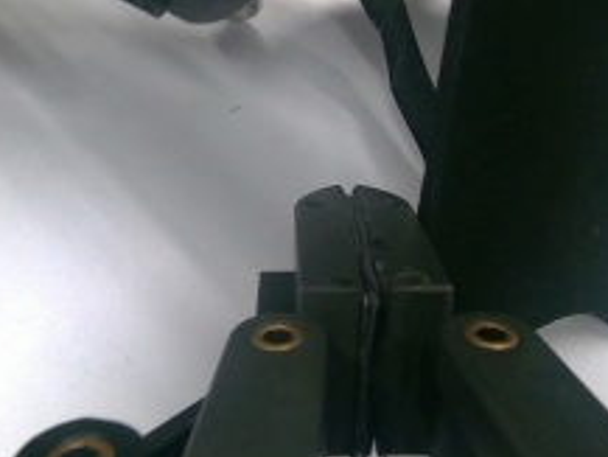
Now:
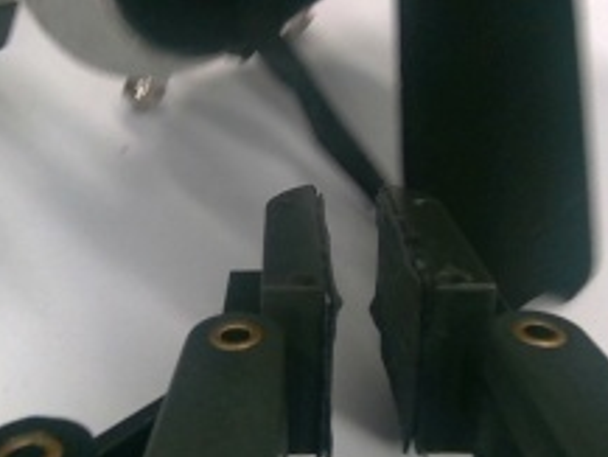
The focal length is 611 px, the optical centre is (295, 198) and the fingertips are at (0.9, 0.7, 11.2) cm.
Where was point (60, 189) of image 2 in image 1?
[160, 136]
